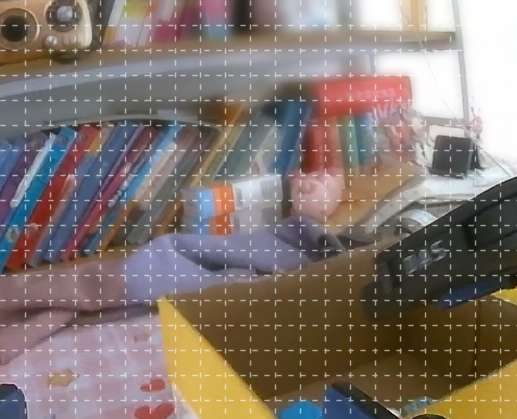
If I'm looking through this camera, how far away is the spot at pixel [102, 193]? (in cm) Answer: about 76.9 cm
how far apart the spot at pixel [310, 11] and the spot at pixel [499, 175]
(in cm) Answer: about 38.7 cm
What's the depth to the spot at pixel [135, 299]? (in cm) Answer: about 63.8 cm
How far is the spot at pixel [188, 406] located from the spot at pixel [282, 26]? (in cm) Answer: about 56.5 cm
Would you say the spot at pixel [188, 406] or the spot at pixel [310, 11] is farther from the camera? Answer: the spot at pixel [310, 11]
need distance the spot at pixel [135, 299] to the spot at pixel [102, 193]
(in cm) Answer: about 20.3 cm
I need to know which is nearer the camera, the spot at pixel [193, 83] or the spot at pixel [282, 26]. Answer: the spot at pixel [282, 26]
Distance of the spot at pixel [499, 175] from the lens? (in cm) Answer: about 81.3 cm
